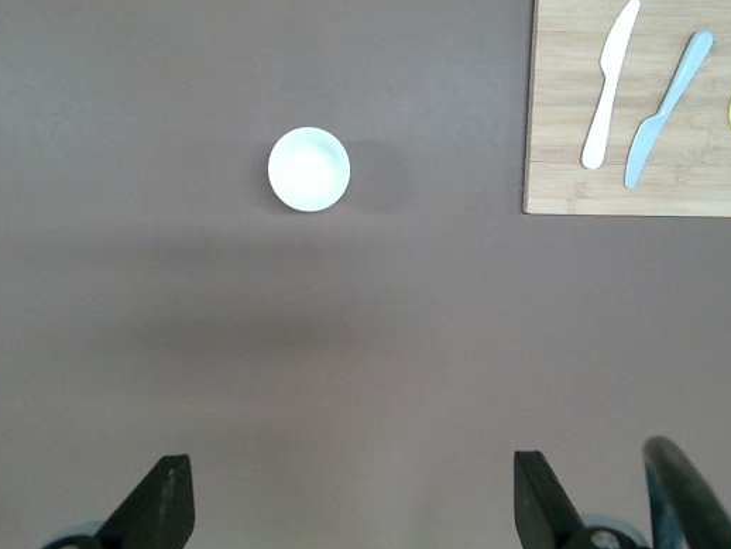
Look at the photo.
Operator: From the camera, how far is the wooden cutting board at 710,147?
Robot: About 56.0 cm.
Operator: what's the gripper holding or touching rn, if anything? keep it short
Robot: Nothing, it's empty
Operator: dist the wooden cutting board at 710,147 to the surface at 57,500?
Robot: About 84.5 cm.
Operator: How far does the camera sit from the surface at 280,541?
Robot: About 67.4 cm.
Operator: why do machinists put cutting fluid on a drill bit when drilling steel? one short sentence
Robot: It cools and lubricates the bit so it cuts better and lasts longer.
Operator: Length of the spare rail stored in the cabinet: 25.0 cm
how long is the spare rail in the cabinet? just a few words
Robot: 25.0 cm
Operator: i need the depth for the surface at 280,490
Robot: About 66.0 cm.
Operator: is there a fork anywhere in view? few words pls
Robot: No, no fork visible
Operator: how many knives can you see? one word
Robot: Two
